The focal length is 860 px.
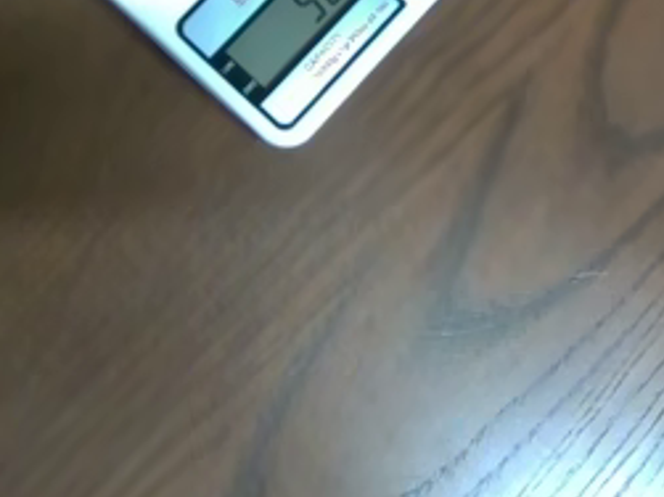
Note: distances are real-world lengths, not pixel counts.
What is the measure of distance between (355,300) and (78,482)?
118mm

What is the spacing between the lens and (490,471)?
328 millimetres

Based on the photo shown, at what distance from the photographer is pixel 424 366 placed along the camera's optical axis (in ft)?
1.073

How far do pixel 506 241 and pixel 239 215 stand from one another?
0.103 meters

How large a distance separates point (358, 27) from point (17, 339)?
16.8 centimetres

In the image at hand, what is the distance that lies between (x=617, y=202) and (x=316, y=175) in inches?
4.71

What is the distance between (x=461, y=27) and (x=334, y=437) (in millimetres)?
165

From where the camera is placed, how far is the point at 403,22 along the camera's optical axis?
317 millimetres

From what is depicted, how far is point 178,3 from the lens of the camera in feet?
0.995

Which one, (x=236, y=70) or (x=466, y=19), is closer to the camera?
(x=236, y=70)

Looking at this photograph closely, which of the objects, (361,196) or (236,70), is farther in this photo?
(361,196)

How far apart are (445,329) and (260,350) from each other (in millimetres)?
70

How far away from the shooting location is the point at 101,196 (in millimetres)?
320

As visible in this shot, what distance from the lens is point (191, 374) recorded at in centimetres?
32.1

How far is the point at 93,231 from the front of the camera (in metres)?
0.320

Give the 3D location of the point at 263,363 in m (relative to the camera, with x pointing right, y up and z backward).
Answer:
(-0.025, -0.042, -0.323)

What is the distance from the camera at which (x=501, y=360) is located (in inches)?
12.98

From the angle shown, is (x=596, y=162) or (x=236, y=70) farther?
(x=596, y=162)

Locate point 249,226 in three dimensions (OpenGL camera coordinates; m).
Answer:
(-0.030, 0.009, -0.324)

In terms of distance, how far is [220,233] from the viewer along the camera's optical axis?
323mm

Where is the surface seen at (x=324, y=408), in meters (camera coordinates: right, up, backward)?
(-0.003, -0.058, -0.324)
